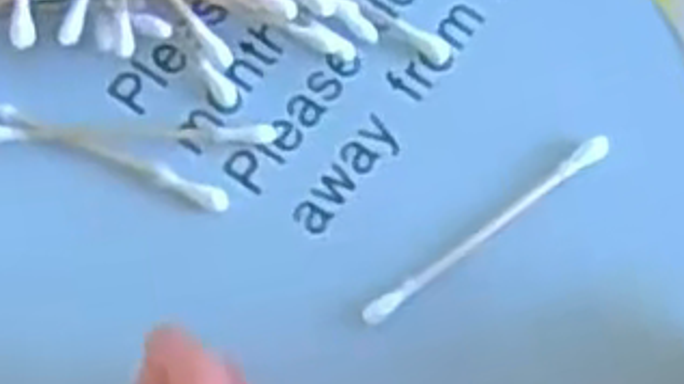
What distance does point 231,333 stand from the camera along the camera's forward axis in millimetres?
354

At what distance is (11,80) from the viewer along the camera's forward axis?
0.379 m

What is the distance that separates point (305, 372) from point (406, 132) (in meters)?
0.066

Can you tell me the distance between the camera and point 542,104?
1.203ft

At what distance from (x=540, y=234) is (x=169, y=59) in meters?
0.106

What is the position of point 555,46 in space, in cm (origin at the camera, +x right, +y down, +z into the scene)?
(5.4, -3.7, 37.2)

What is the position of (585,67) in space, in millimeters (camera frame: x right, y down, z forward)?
(62, -31, 369)

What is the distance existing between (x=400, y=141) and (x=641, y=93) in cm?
6.2

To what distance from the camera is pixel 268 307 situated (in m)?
0.356

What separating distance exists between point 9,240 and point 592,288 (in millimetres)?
141

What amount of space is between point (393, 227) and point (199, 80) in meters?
0.063

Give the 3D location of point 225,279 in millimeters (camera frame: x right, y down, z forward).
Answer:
(-28, 21, 360)

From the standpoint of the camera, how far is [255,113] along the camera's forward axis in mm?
375

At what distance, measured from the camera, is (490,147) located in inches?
14.36

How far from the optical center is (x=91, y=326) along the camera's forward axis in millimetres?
358

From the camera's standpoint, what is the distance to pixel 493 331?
34.6cm

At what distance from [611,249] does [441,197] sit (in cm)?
4.4

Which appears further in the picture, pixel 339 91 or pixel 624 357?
pixel 339 91

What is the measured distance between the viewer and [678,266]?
13.68 inches
